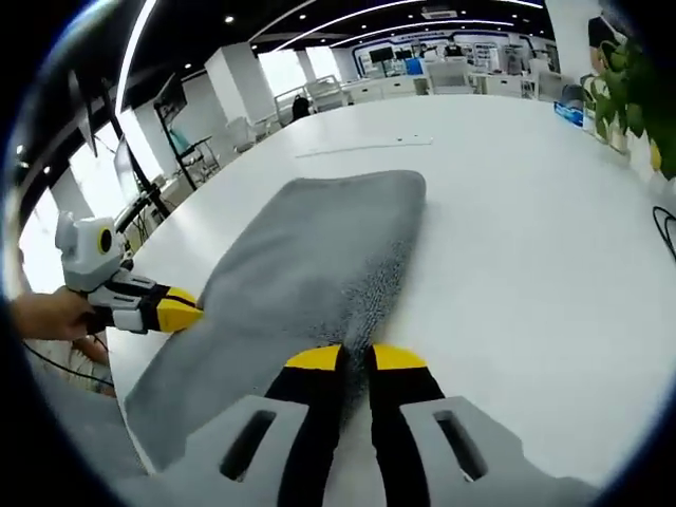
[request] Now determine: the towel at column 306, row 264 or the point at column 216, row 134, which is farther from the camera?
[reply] The point at column 216, row 134
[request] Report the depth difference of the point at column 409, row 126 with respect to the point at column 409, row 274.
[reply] 259 mm
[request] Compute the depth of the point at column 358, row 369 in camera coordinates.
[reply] 103 mm
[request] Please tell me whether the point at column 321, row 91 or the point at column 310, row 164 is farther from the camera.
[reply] The point at column 321, row 91
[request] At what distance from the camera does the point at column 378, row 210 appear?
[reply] 187 mm
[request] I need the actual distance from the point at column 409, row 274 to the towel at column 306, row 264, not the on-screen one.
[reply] 78 mm
